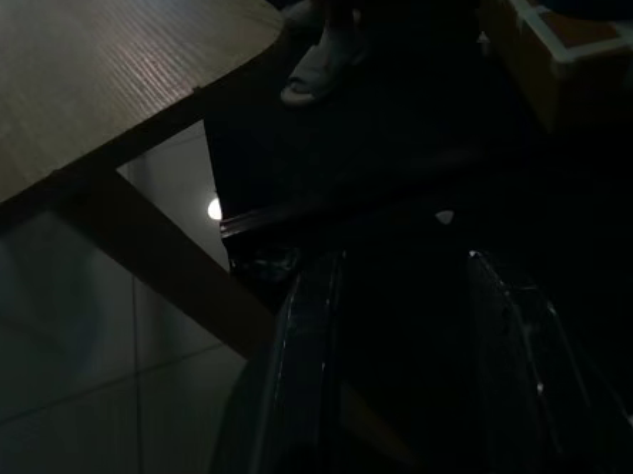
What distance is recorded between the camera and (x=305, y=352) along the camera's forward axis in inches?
3.01

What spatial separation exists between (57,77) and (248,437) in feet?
0.84

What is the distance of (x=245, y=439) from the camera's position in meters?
0.07

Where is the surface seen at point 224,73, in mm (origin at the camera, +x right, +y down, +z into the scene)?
(-39, -70, 245)

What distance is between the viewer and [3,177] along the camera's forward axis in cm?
23.6

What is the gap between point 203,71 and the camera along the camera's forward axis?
9.79 inches

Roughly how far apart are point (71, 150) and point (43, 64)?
0.08 metres

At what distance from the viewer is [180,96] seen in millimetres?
242

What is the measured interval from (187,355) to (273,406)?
3.384 ft

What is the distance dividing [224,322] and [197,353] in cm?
59.2

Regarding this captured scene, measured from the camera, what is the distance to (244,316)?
50.6 centimetres

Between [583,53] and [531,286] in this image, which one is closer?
[531,286]

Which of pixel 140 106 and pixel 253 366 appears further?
pixel 140 106

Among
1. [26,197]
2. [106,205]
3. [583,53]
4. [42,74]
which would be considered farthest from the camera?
[583,53]

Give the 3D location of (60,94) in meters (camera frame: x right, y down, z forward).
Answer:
(-0.115, -0.065, 0.266)

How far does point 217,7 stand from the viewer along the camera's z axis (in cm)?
28.3

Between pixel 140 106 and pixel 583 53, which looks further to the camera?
pixel 583 53

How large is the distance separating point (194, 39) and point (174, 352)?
877 mm

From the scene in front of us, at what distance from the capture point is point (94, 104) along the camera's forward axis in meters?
0.25

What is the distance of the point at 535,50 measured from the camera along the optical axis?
0.92 m

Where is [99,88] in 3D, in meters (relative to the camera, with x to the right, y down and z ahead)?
(-0.096, -0.066, 0.260)

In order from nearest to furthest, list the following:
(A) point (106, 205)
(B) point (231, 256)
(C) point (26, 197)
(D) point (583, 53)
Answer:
(C) point (26, 197) < (A) point (106, 205) < (D) point (583, 53) < (B) point (231, 256)

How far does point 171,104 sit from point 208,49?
3.8cm
